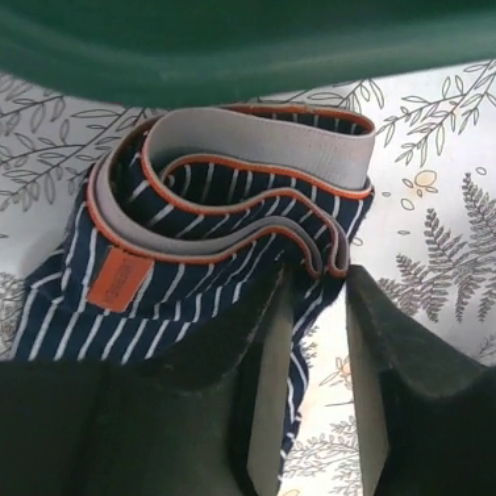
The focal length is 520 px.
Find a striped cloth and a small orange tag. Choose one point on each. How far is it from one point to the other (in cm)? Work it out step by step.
Striped cloth: pixel (211, 194), depth: about 13.1 cm
Small orange tag: pixel (124, 271), depth: about 12.4 cm
Offset in the image plane: about 2.7 cm
Depth offset = 13.1 - 12.4 = 0.7 cm
Straight-line distance = sqrt(offset in the image plane^2 + depth offset^2) = sqrt(2.7^2 + 0.7^2) = 2.8 cm
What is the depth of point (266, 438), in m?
0.104
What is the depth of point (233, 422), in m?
0.068
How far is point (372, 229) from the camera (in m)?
0.180
